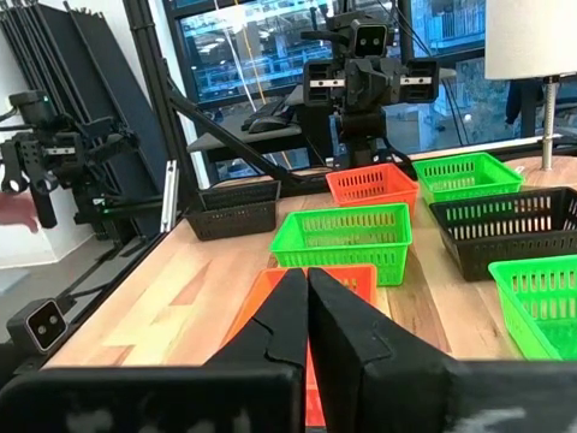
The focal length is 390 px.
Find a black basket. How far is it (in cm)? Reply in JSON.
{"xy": [235, 212], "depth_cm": 61.0}
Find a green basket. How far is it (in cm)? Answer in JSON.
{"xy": [344, 235], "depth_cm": 50.8}
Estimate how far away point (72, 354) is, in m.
0.412
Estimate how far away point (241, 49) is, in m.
3.401
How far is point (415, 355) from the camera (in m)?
0.060
